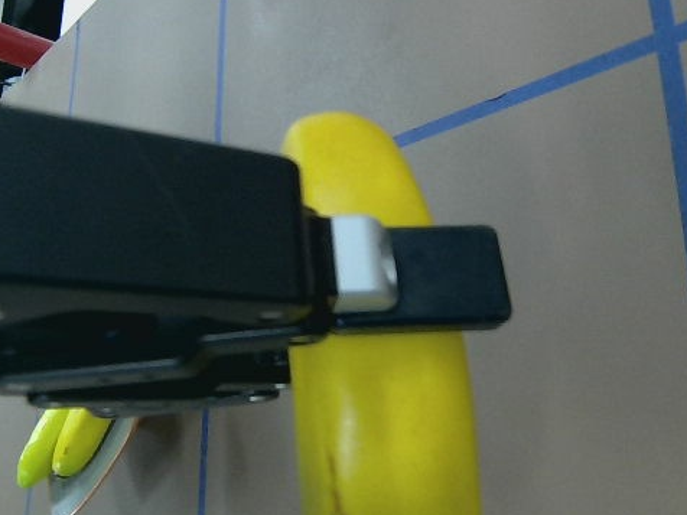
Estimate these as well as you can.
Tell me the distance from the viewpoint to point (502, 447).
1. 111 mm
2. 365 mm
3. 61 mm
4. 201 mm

2

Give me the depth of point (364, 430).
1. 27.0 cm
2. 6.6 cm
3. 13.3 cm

3

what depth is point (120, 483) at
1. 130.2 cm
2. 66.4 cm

2

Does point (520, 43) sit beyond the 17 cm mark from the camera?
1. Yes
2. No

1

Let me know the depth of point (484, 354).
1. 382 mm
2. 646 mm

1

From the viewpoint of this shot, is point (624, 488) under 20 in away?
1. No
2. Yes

2

